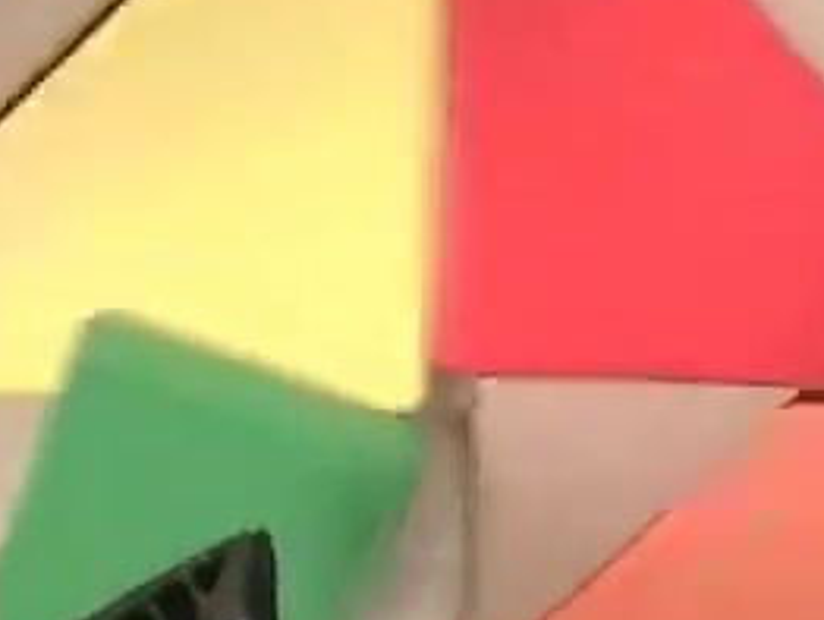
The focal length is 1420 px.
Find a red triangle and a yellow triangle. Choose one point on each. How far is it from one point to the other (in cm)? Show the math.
Red triangle: at (671, 209), depth ≈ 14.6 cm
Yellow triangle: at (215, 171), depth ≈ 14.3 cm
Offset in the image plane ≈ 4.6 cm
Depth offset = 14.6 - 14.3 = 0.3 cm
Distance = √(offset in the image plane² + depth offset²) = √(4.6² + 0.3²) = 4.6 cm
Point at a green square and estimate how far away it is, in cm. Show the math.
Pixel: (174, 445)
Opposite edges: (33, 470), (369, 587)
Span in the image = √((369 - 33)² + (587 - 470)²) = 356 px
True span ≈ 3.6 cm
Distance = focal length · true span / span in the image = 1420 · 3.6 / 356 = 14.4 cm
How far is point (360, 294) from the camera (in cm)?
14.6
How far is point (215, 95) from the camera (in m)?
0.142
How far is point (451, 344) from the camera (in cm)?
14.7
